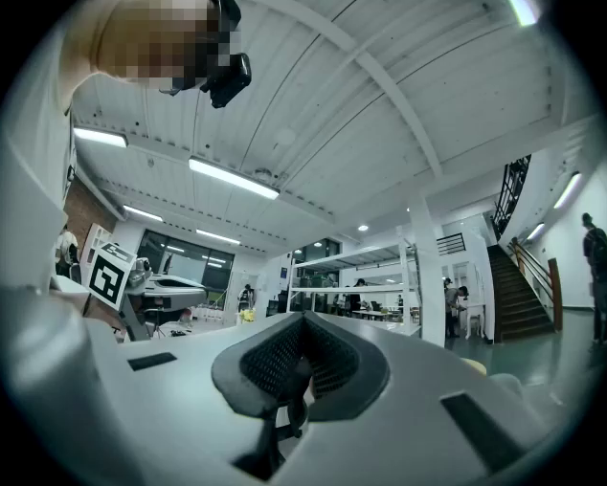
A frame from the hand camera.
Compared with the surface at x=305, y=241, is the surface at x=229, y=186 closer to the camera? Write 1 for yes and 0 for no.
1
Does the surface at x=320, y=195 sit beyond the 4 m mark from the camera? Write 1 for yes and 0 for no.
0
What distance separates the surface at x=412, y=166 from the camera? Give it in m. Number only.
1.53
